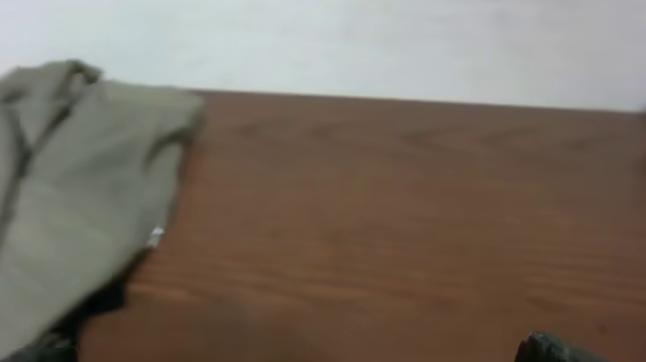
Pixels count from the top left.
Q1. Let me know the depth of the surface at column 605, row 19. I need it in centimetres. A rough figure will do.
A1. approx. 59 centimetres

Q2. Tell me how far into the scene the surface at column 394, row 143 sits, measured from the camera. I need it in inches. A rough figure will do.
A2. approx. 21 inches

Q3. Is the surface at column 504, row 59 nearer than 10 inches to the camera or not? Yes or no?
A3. no

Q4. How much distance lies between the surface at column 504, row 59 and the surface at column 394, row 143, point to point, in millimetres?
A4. approx. 206 millimetres

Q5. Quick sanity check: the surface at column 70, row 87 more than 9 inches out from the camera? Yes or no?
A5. yes

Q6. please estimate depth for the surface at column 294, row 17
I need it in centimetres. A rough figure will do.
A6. approx. 56 centimetres

